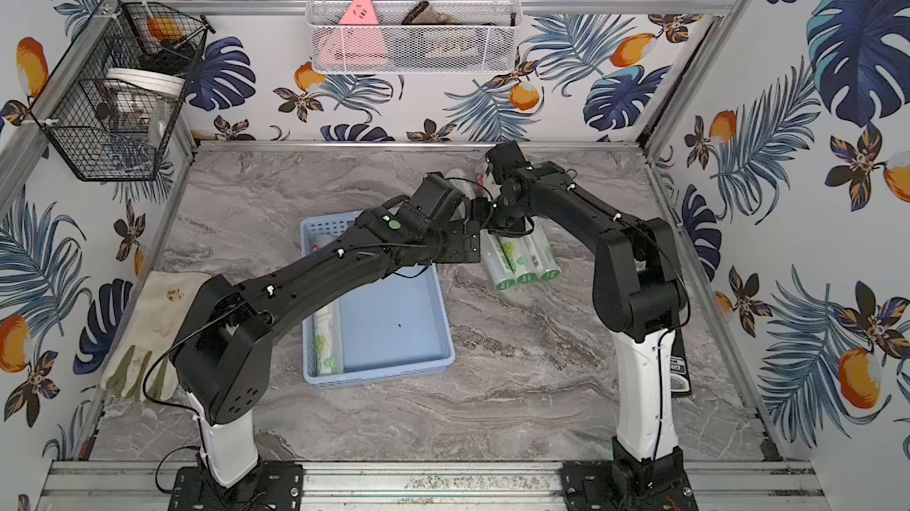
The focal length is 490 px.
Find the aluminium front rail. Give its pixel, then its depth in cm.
(339, 492), 77.1 cm
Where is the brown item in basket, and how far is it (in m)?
(422, 14), 0.923 m
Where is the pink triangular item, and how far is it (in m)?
(354, 44), 0.887 m
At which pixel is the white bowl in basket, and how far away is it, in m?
(144, 85), 0.796 m
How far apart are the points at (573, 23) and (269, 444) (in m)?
0.994
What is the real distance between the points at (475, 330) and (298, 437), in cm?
36.7
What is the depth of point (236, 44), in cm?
106.5
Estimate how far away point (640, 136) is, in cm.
128.2
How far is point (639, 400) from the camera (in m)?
0.629
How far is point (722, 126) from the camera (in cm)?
101.0
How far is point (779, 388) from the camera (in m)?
0.859
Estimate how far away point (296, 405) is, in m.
0.847
